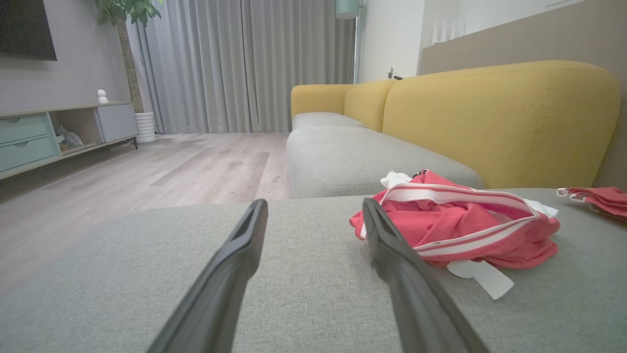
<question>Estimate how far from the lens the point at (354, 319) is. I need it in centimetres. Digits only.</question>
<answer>21.7</answer>
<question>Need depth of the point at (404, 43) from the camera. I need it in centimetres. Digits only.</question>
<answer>197.3</answer>
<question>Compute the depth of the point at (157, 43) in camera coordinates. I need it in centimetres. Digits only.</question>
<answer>315.4</answer>
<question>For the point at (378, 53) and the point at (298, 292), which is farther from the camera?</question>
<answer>point at (378, 53)</answer>
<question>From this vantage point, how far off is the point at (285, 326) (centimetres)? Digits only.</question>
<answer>21.1</answer>
